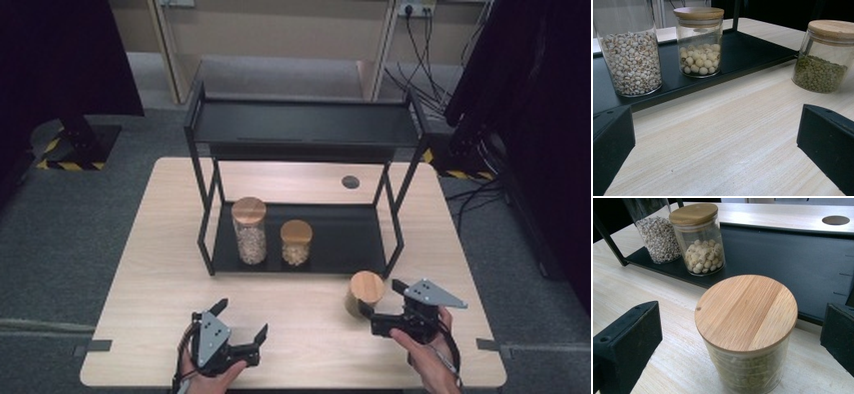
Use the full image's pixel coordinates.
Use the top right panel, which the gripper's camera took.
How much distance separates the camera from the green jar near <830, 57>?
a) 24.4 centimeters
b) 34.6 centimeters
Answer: a
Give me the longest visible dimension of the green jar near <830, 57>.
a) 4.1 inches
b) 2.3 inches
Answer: a
